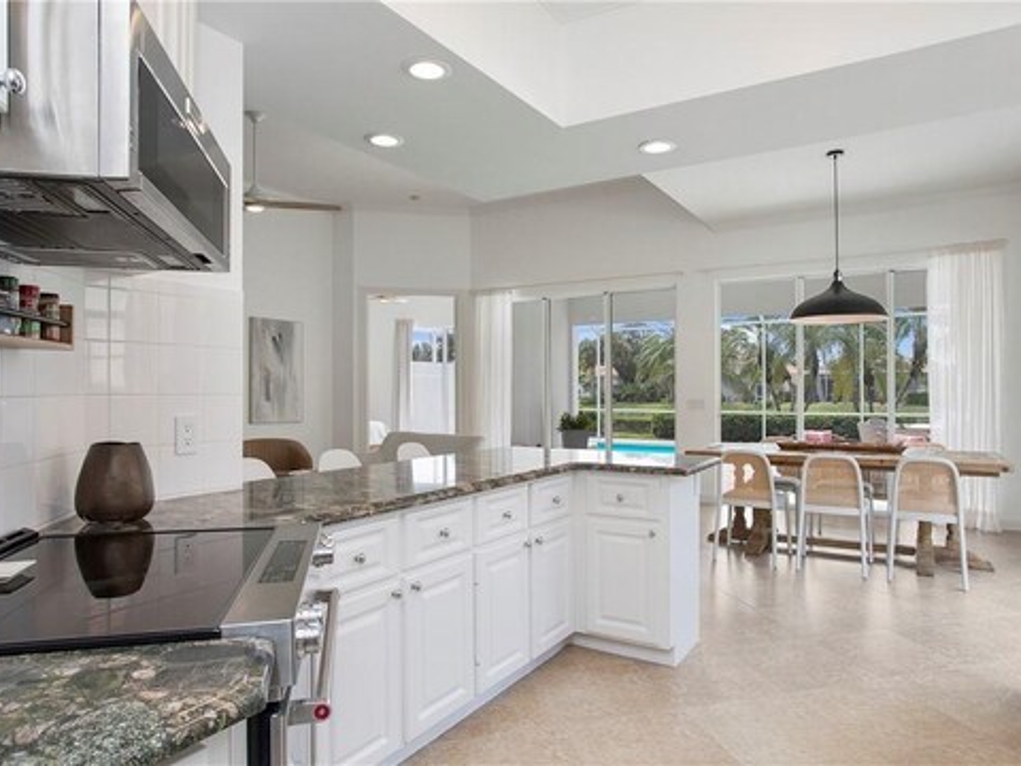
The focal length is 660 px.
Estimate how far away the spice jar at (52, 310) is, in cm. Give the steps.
Opposite edges: (47, 291), (53, 340)
Real size ≈ 11.6 cm
Apparent size = √((53 - 47)² + (340 - 291)²) = 49 px
Distance = focal length · real size / apparent size = 660 · 11.6 / 49 = 156.2 cm
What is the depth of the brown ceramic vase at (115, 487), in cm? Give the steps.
Opposite edges: (113, 440), (113, 524)
Real size ≈ 21.1 cm
Apparent size = 524 - 440 = 84 px
Distance = focal length · real size / apparent size = 660 · 21.1 / 84 = 165.8 cm
